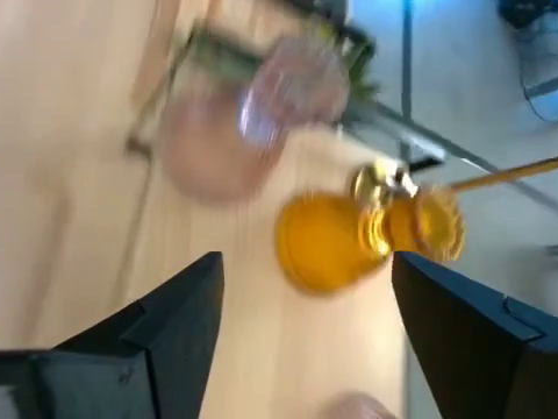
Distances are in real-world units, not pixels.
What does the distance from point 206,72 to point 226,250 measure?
25.2 centimetres

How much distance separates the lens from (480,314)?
0.226 ft

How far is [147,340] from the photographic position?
0.06m

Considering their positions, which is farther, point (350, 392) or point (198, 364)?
point (350, 392)

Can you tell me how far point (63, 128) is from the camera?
314 mm

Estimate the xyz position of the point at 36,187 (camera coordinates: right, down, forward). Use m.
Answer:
(-0.190, -0.017, 0.296)

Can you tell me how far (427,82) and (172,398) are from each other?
230.9 centimetres

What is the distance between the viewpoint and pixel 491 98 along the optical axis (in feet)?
7.95

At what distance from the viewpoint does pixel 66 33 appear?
32.9cm

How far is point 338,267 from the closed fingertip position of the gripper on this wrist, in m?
0.10

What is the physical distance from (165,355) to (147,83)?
346 millimetres

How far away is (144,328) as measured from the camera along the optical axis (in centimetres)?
6.4

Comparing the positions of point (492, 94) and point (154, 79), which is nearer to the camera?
point (154, 79)

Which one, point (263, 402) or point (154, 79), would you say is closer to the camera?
point (263, 402)

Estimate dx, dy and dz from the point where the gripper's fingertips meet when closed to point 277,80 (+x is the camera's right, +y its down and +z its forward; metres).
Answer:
(-0.012, -0.070, 0.043)

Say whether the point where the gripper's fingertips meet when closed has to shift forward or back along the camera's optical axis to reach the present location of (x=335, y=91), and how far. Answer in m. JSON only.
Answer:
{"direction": "forward", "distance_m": 0.045}

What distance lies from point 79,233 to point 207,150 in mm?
165

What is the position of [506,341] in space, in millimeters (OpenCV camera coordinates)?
(38, 22, 62)

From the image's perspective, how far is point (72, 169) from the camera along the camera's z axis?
1.025 feet

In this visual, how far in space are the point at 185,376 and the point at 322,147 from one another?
20.9 cm

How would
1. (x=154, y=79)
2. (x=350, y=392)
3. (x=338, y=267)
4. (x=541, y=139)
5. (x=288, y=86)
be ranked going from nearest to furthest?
(x=288, y=86) < (x=338, y=267) < (x=350, y=392) < (x=154, y=79) < (x=541, y=139)

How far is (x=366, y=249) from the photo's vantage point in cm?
20.1

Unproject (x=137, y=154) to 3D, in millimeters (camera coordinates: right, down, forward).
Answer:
(-128, -50, 343)

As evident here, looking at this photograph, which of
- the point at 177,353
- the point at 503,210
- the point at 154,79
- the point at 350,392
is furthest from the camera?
the point at 503,210

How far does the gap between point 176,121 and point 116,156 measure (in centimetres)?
15.1

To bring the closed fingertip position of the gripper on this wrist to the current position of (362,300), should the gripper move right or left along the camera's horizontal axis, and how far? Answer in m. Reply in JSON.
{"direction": "right", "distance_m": 0.045}

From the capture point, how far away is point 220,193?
0.21 meters
